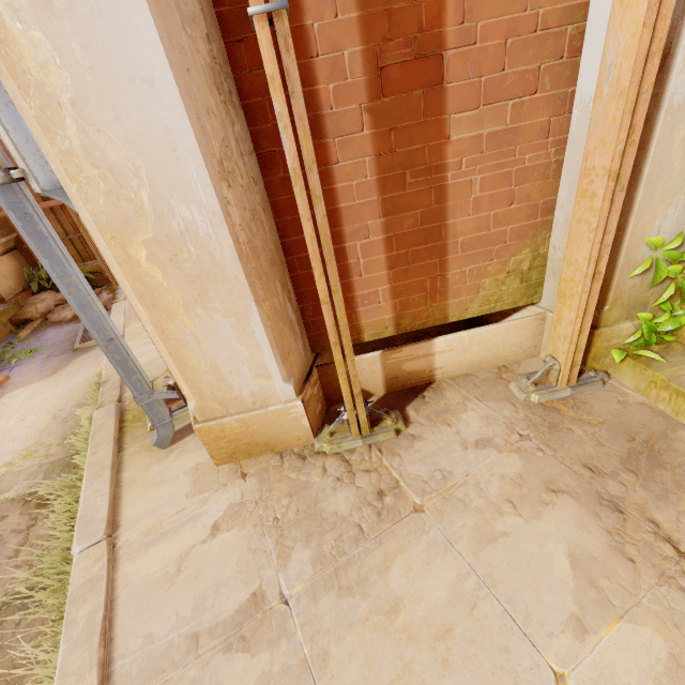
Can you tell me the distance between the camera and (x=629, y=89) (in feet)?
4.80

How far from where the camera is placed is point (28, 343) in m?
5.21

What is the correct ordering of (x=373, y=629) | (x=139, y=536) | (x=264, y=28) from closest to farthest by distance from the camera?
1. (x=264, y=28)
2. (x=373, y=629)
3. (x=139, y=536)

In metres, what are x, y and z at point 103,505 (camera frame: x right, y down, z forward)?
(-1.59, 1.09, 2.28)

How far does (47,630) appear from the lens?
1758 millimetres

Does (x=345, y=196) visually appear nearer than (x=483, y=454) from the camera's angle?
Yes

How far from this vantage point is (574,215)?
1909mm

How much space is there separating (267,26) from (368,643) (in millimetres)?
2449

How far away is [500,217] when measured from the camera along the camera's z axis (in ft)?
7.26

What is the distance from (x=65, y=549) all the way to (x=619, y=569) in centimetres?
313

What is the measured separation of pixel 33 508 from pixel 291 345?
95.9 inches

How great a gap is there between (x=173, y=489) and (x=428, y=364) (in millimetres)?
2021

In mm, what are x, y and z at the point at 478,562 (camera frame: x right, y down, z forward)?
(661, 1066, 1659)

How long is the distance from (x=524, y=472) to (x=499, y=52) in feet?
7.42

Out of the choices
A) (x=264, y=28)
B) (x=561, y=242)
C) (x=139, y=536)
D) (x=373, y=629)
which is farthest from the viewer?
(x=561, y=242)

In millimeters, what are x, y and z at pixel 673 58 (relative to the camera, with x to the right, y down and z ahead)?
(1497, -1284, 1548)

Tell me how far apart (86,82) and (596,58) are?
2.37m

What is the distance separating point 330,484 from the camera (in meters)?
2.15

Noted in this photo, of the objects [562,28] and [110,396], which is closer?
[562,28]

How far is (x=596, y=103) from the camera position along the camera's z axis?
1618 mm

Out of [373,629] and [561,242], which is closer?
[373,629]

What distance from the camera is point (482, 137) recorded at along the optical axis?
1.94 metres

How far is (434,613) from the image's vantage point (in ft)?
5.01
